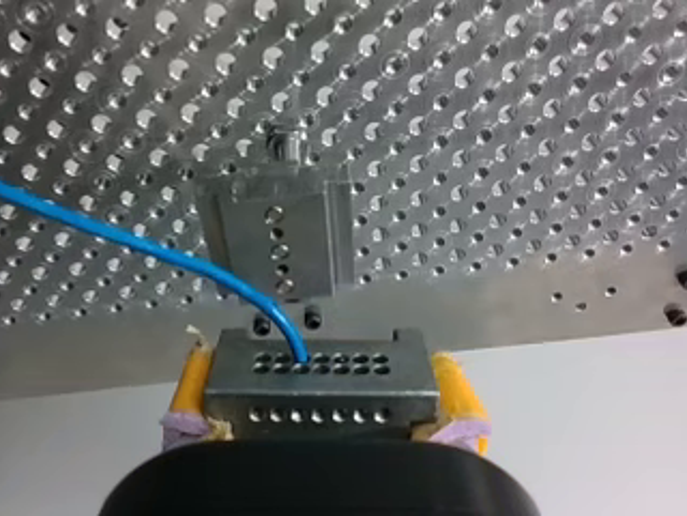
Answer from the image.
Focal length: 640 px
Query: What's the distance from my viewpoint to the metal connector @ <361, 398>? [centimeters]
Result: 11.2
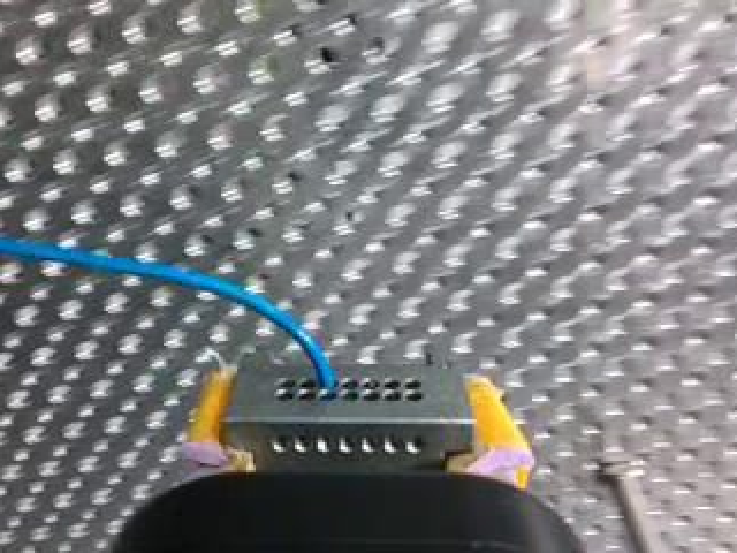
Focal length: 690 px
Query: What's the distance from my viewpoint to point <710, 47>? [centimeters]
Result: 23.5
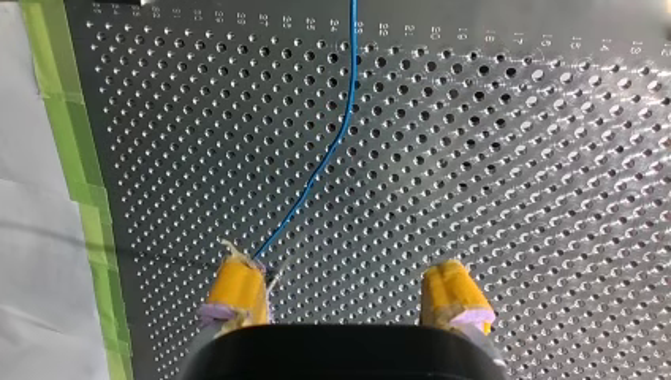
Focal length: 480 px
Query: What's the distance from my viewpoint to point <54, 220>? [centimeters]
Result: 57.3
